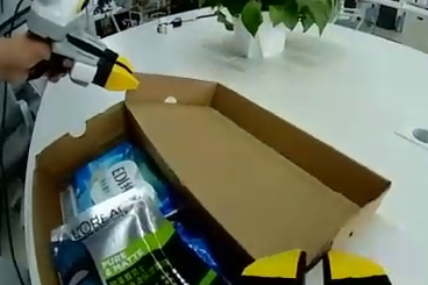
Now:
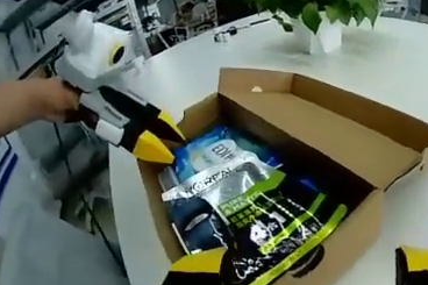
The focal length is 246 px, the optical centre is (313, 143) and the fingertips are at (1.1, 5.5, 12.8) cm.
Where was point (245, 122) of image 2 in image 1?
[147, 145]
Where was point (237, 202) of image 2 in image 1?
[119, 261]
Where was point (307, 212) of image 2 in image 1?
out of view
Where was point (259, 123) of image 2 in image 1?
[156, 153]
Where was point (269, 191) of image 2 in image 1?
[154, 251]
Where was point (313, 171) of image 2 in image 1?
[207, 231]
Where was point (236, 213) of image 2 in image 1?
[117, 276]
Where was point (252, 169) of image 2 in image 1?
[141, 214]
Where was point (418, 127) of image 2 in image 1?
[354, 171]
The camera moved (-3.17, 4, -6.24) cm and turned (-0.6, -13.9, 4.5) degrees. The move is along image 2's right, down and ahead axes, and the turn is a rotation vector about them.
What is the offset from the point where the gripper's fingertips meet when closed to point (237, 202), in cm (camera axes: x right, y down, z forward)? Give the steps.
In image 1: (119, 261)
Lens distortion: too large to triangulate
Depth by eye ≈ 21.5 cm
Right of the camera ≈ -7.0 cm
Down from the camera ≈ 5.5 cm
From the fingertips = (right, down, depth) - fingertips = (-7.0, 5.5, 21.5) - (1.1, 5.5, 12.8) = (-8.1, 0.0, 8.7) cm
Is that point where the fingertips would close? no
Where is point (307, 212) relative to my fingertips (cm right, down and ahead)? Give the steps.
In image 1: out of view, so can't triangulate
Depth by eye ≈ 19.7 cm
Right of the camera ≈ -0.5 cm
Down from the camera ≈ 5.7 cm
From the fingertips = (right, down, depth) - fingertips = (-0.5, 5.7, 19.7) - (1.1, 5.5, 12.8) = (-1.6, 0.2, 6.9) cm
Is that point where the fingertips would close? no
